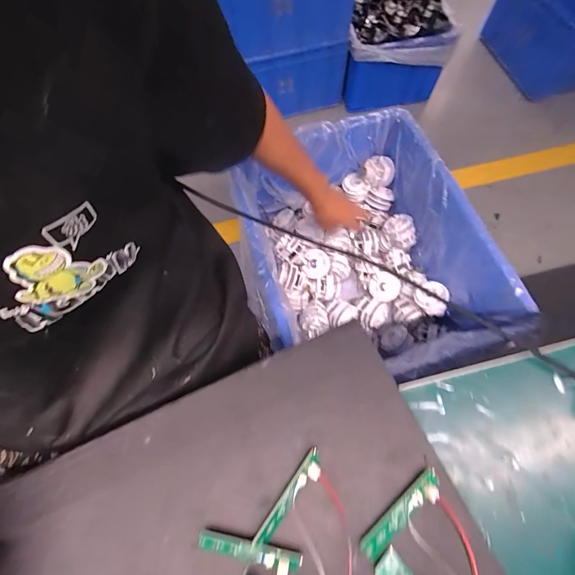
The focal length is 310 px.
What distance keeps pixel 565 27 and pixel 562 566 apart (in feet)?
4.945

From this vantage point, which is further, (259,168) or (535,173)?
(535,173)

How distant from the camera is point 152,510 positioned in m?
0.269

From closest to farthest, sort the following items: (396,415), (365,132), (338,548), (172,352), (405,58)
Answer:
(338,548) < (396,415) < (172,352) < (365,132) < (405,58)

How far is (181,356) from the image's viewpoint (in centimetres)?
34.6

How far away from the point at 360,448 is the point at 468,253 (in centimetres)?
49.4

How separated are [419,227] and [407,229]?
0.032 metres

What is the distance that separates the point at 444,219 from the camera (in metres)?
0.643

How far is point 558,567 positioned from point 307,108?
63.79 inches

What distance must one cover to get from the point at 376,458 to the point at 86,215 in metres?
0.291

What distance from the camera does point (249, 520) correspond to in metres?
0.255

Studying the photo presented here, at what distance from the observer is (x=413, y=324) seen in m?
0.746

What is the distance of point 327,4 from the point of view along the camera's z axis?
972mm

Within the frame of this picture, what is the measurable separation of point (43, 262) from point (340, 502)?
28.2cm

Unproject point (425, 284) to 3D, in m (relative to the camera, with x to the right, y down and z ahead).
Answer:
(0.320, -0.007, 0.718)

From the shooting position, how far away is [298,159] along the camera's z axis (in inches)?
18.31

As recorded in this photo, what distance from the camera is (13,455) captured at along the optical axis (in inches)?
14.09

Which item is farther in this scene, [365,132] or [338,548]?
[365,132]

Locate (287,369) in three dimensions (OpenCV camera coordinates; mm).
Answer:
(0, 81, 306)

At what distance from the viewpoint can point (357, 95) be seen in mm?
1325

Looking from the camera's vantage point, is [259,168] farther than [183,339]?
Yes

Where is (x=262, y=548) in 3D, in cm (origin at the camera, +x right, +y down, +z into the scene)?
(-2.0, 20.8, 24.7)

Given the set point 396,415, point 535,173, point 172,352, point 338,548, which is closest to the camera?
point 338,548
